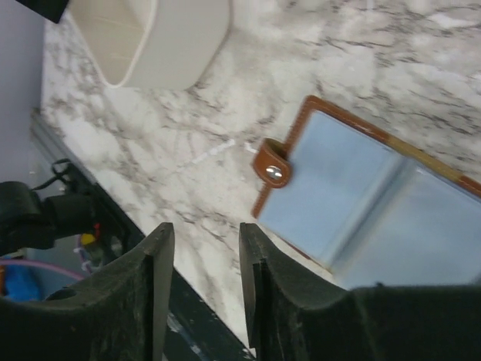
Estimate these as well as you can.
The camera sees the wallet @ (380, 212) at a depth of 7.9 inches.
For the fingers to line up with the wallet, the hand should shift 4.0 inches right.
